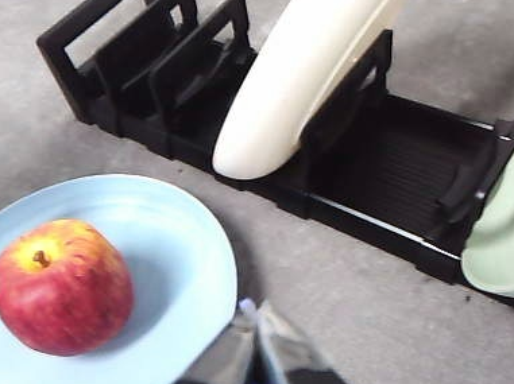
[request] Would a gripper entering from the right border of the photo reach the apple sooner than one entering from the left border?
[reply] no
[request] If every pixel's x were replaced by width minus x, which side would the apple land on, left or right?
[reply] right
